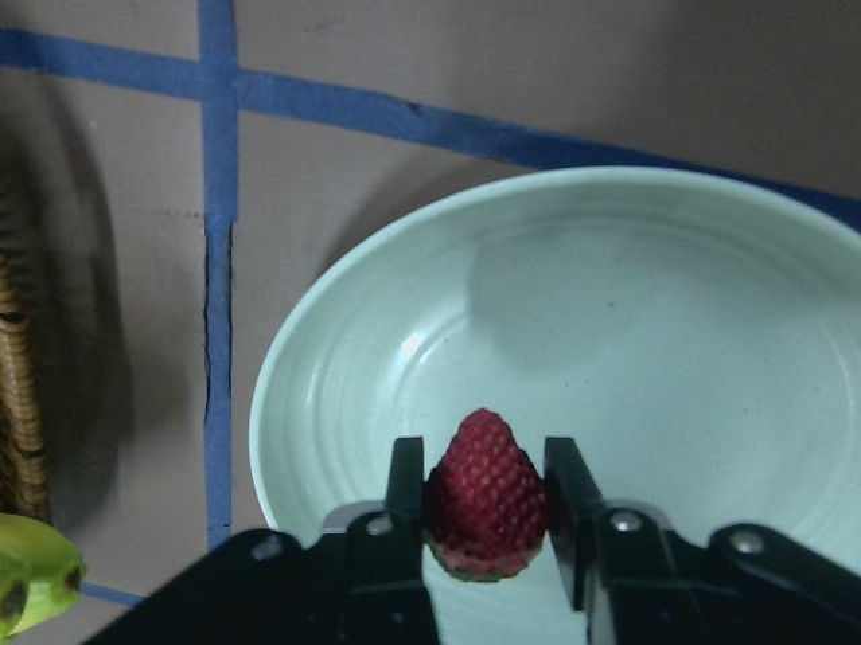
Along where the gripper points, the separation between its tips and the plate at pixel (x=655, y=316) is 0.8 in.
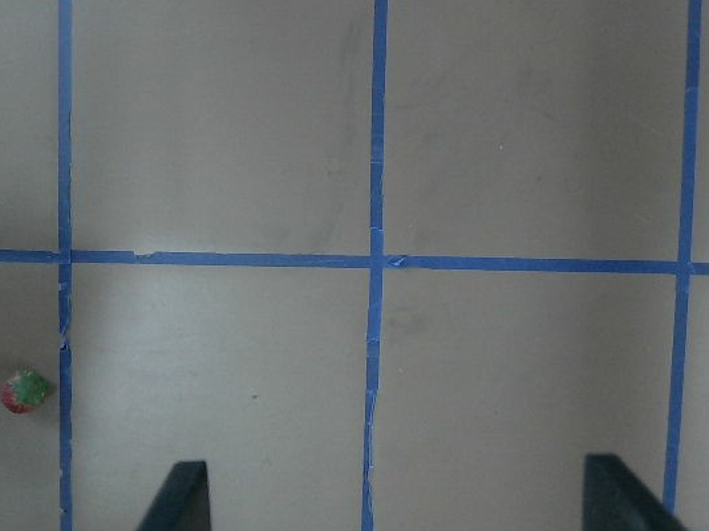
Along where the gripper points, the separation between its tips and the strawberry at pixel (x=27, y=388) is 11.5 in.
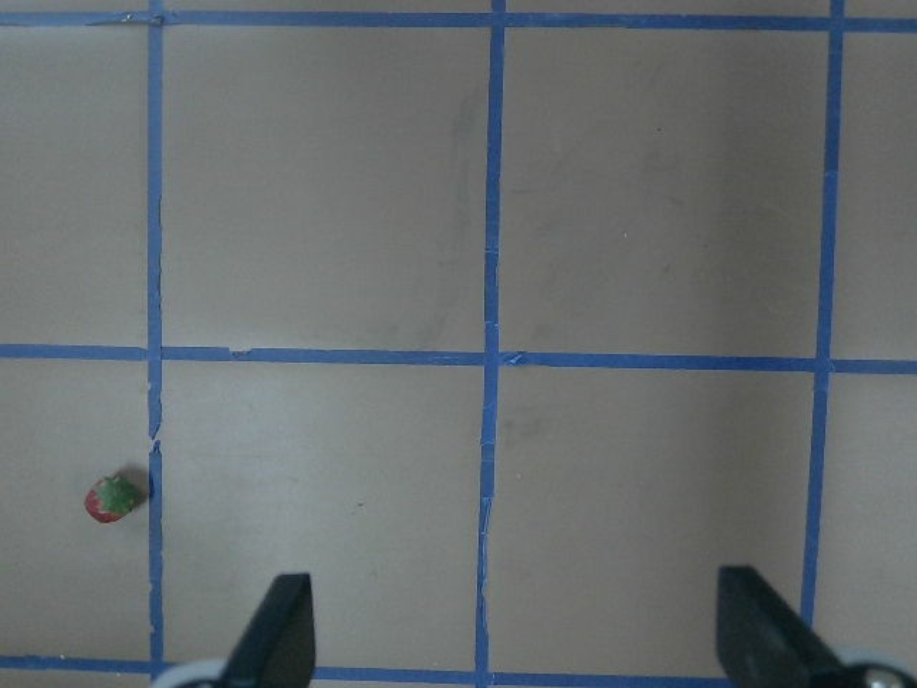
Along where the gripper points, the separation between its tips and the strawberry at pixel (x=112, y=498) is 11.4 in.
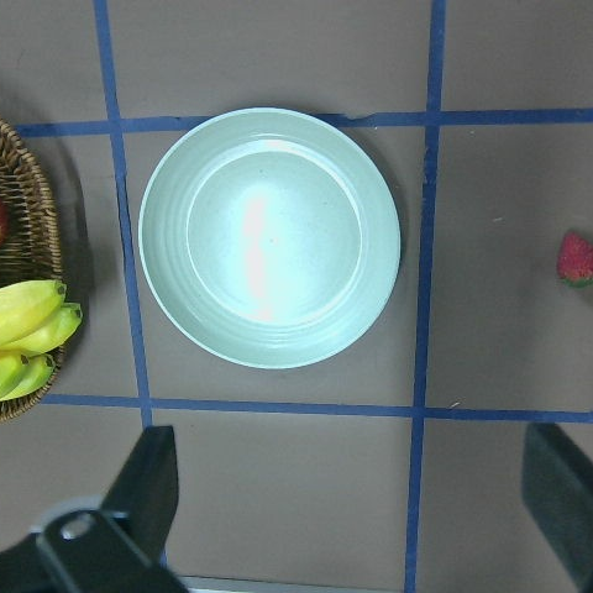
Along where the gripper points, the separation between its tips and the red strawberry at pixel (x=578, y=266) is 10.2 in.
